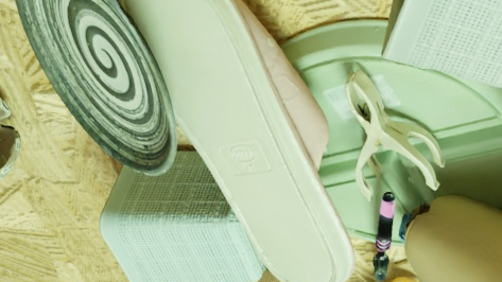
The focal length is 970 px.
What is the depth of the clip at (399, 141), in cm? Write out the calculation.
Edges: (367, 74), (367, 199)
True size ≈ 8.7 cm
Apparent size = 199 − 74 = 125 px
Depth = focal length × true size ÷ apparent size = 970 × 8.7 ÷ 125 = 67.5 cm
